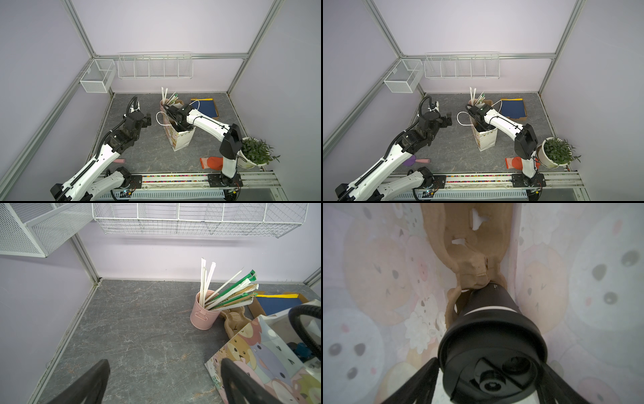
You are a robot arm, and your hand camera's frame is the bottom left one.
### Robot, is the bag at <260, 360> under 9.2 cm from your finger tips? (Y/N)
N

